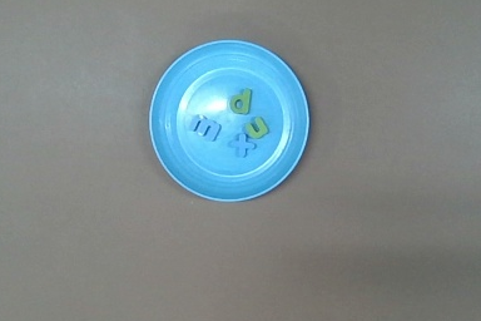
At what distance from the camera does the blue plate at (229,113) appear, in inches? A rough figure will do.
Approximately 24 in.

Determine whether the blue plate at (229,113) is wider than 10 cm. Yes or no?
Yes

